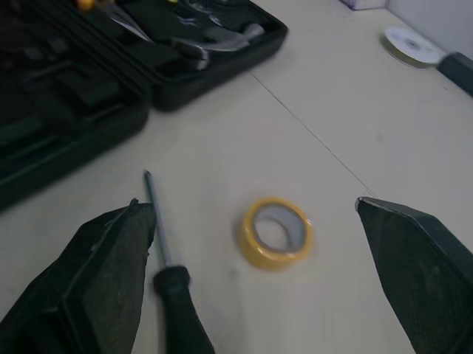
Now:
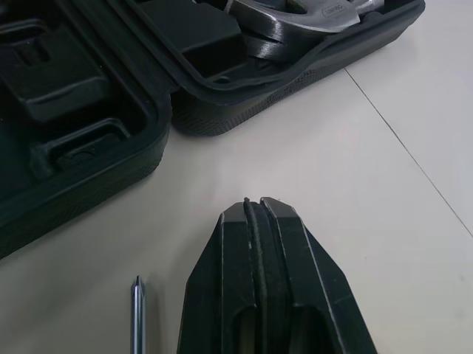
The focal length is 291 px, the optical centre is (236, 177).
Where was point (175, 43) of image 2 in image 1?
[148, 64]
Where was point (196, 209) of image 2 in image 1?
[170, 142]
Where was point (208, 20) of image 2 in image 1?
[163, 51]
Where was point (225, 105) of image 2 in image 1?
[177, 89]
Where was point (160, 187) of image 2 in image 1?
[150, 134]
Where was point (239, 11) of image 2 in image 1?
[179, 46]
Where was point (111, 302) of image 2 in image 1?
[135, 180]
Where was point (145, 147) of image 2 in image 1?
[143, 106]
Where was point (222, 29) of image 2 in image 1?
[171, 55]
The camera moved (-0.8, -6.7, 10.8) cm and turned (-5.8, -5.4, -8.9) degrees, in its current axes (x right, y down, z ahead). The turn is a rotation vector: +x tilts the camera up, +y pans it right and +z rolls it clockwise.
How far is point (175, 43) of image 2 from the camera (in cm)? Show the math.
Match in image 1: (148, 64)
Lens distortion: small
Without the rotation = (148, 64) rotated by (5.8, 5.4, 8.9) degrees = (195, 21)
Shift in y = 21 - 43 = -22 px
Pixels from centre = 21 - 177 = -156 px
Depth = (focal length * move down - pixels from centre * move ahead) / shift = (291 * (-6.7) - (-156) * 10.8) / (-22) = (-1949.7 - (-1684.8)) / (-22) = -264.9 / (-22) = 12.0 cm
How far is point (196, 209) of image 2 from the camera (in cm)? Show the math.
Match in image 1: (170, 142)
Lens distortion: small
Without the rotation = (170, 142) rotated by (5.8, 5.4, 8.9) degrees = (206, 105)
Shift in y = 105 - 209 = -104 px
Pixels from centre = 105 - 177 = -72 px
Depth = (focal length * move down - pixels from centre * move ahead) / shift = (291 * (-6.7) - (-72) * 10.8) / (-104) = (-1949.7 - (-777.6)) / (-104) = -1172.1 / (-104) = 11.3 cm
